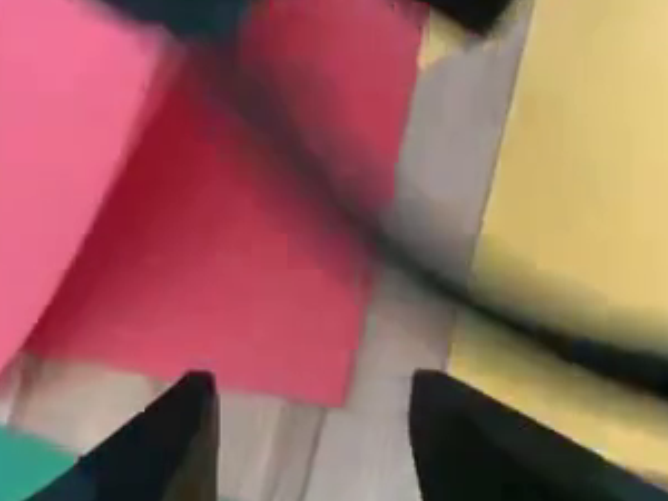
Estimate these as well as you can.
> What's the distance from my viewpoint to pixel column 640, row 254 (cm)? Leave out the unit.
28.9
> Could you estimate how far pixel column 337, row 359 is from the camera (cm)? Leave out the unit.
30.0
> What depth would a depth sensor at the camera report for pixel column 462, row 70 (cm)? Leave out the unit.
34.3
> How far is pixel column 259, row 424 from me, looking through this camera (cm)? Leave out the unit.
29.6
> How much larger is the depth of pixel column 61, row 181 than that of pixel column 517, row 453 (cm)? Leave out the unit.
29.6
> depth from camera for pixel column 210, row 219
I need it in cm. Leave out the unit.
34.3
